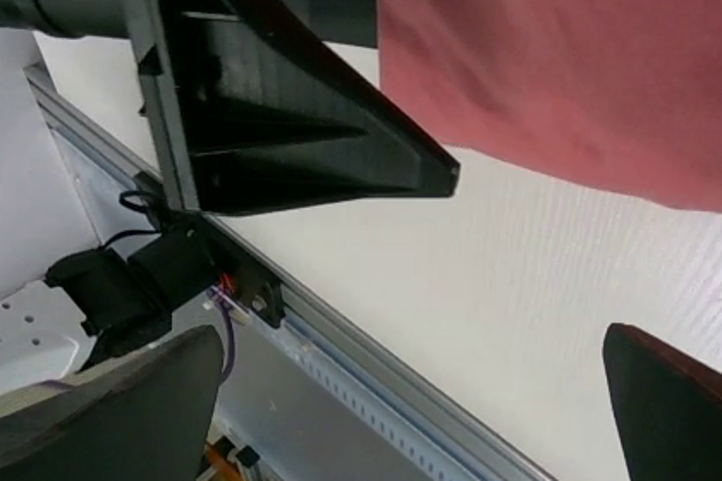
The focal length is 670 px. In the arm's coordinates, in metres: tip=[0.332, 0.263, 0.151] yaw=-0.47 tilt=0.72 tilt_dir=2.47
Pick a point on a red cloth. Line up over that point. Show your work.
Red cloth: at (714, 24)
Spot straight below the gripper: (678, 91)
Offset right in the image ≈ 0.005 m
Offset up in the image ≈ 0.025 m
Image right, in the arm's axes = (cos(yaw), sin(yaw)) = (cos(-0.47), sin(-0.47)) = (0.892, -0.453)
Image up, in the arm's axes = (-sin(yaw), cos(yaw)) = (0.453, 0.892)
Move = offset right · image right + offset up · image up = 0.005 · (0.892, -0.453) + 0.025 · (0.453, 0.892) = (0.016, 0.020) m
Goal = tip + move = (0.332, 0.263) + (0.016, 0.020) = (0.348, 0.283) m
Distance to move = √(0.016² + 0.020²) = 0.026 m
Lined up to begin with (within 0.02 m)? 0.026 ≥ 0.02, so no
